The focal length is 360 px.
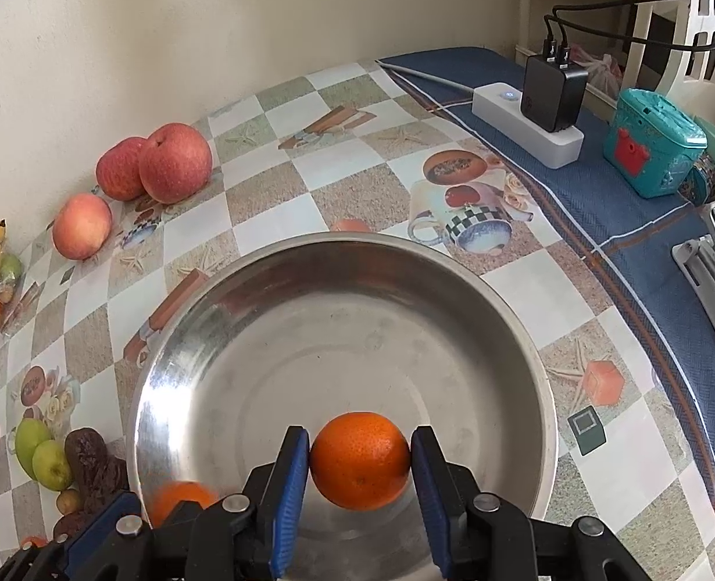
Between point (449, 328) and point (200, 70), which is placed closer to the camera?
point (449, 328)

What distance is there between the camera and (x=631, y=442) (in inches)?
5.95

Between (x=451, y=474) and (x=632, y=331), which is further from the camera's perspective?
(x=632, y=331)

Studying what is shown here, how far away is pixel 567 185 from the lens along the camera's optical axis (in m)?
0.260

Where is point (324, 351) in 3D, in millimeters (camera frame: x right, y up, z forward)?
(-20, -37, 213)

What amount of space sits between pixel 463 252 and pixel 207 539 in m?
0.222

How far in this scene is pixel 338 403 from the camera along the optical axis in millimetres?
196

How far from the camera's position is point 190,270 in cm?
25.8

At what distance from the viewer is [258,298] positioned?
225 millimetres

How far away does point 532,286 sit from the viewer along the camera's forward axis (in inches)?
8.51

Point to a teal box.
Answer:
(655, 143)

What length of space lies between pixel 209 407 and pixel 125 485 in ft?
0.275

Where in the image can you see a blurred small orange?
(179,494)

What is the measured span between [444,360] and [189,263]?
20.4 cm

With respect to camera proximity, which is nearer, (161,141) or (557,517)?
(557,517)

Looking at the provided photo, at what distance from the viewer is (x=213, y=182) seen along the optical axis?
1.065ft

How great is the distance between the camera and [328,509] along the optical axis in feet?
0.539

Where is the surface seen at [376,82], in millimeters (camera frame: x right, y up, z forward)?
(22, 249, 374)

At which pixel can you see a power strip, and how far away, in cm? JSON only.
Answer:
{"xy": [506, 117], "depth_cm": 29.2}

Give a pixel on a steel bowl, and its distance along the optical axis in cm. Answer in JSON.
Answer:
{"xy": [167, 353], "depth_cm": 19.7}

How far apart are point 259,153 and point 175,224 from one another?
0.112m
